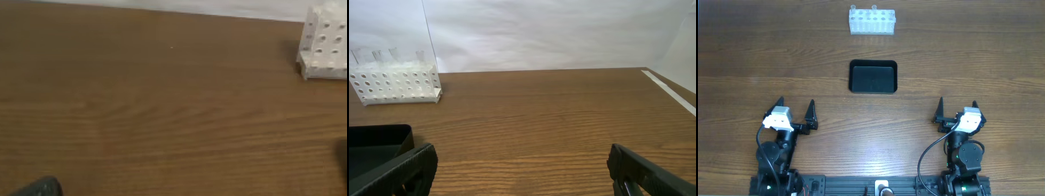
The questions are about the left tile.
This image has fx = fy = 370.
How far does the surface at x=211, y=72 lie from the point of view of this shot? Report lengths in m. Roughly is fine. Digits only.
0.47
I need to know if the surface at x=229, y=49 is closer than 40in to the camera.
yes
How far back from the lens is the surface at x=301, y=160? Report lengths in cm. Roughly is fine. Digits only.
35
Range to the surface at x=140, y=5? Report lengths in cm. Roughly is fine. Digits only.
63
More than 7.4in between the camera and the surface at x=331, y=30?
yes
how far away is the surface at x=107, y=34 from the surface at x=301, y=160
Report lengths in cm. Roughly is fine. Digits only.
33
